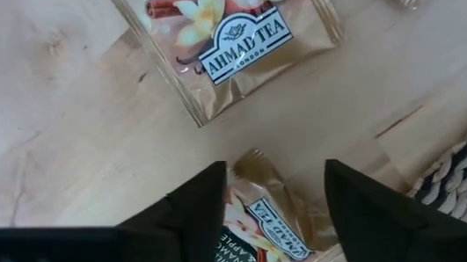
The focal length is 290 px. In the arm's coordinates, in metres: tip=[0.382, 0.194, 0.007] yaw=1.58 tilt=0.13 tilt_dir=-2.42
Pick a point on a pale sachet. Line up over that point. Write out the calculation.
Pale sachet: pixel (263, 219)
Going straight down, the gripper lands at: (277, 166)
Offset right in the picture ≈ -0.005 m
Offset up in the picture ≈ -0.020 m
Picture right, in the arm's axes = (cos(yaw), sin(yaw)) = (cos(1.58), sin(1.58)) = (-0.009, 1.000)
Picture up, in the arm's axes = (-sin(yaw), cos(yaw)) = (-1.000, -0.009)
Move = offset right · picture right + offset up · picture up = -0.005 · (-0.009, 1.000) + (-0.020) · (-1.000, -0.009) = (0.020, -0.005) m
Goal = tip + move = (0.382, 0.194) + (0.020, -0.005) = (0.402, 0.189) m
Length of the move = √(0.020² + (-0.005)²) = 0.021 m
Lined up to begin with (within 0.02 m)? 0.021 ≥ 0.02, so no
